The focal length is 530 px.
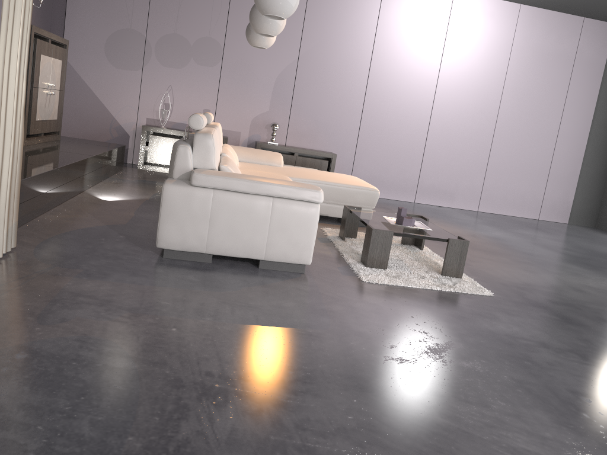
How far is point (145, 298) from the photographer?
7.94 feet

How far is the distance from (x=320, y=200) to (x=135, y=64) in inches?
185

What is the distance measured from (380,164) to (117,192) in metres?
3.89

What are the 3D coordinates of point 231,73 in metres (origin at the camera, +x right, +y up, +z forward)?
(-0.96, 1.71, 7.01)

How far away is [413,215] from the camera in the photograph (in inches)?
176

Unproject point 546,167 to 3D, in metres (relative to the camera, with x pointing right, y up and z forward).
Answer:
(3.64, 0.50, 7.87)

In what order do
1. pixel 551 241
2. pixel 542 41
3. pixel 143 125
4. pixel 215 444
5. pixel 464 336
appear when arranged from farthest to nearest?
pixel 542 41
pixel 143 125
pixel 551 241
pixel 464 336
pixel 215 444

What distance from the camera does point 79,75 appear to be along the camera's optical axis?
6.76 m

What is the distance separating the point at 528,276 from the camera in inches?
162

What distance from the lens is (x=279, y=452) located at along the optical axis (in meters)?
1.46

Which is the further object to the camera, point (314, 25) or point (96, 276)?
point (314, 25)

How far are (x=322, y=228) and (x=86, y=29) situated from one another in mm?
4292

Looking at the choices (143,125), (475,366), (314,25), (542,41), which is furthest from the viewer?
(542,41)

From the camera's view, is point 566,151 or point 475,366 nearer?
point 475,366

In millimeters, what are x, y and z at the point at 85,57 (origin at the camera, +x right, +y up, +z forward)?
(-2800, 1845, 6731)

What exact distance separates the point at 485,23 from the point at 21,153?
6.54 meters

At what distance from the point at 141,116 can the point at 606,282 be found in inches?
221

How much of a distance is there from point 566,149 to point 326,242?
5.37m

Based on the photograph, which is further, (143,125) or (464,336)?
(143,125)

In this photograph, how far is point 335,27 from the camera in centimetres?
709

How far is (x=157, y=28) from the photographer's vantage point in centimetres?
679

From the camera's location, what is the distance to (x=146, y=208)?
4370mm

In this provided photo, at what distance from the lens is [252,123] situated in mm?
7161
